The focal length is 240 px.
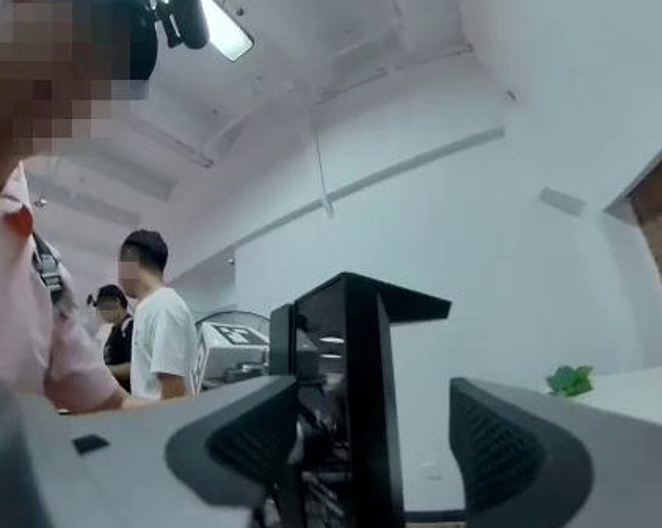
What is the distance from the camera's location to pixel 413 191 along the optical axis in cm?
134.3

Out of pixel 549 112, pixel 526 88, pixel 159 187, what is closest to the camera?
pixel 549 112

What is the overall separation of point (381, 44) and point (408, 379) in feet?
8.441

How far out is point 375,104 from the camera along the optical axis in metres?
1.598

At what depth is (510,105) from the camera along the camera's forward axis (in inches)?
41.39

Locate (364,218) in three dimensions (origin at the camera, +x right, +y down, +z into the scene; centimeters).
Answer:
(21.1, -29.0, 147.5)

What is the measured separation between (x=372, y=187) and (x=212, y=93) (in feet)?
6.426

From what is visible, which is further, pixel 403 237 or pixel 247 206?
pixel 247 206

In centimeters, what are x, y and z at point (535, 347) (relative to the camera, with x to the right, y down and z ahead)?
(93.6, 40.1, 82.4)

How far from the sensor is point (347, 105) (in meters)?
1.743

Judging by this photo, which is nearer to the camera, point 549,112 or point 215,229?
point 549,112

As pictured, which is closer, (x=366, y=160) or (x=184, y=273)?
(x=366, y=160)

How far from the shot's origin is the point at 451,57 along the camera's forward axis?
1.349 meters

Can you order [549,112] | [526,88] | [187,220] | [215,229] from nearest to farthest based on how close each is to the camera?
[549,112], [526,88], [215,229], [187,220]

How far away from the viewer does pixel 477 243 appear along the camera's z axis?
1083 mm

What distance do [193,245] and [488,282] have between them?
2.712 meters

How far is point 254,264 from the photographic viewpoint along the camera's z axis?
1.914 m

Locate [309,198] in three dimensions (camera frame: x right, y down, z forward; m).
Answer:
(-0.160, -0.477, 1.699)

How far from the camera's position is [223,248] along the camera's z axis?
2.135 m

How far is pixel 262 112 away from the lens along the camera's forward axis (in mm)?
2208

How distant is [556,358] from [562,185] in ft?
2.769

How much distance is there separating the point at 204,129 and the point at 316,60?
1.443 metres

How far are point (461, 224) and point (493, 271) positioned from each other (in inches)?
12.14
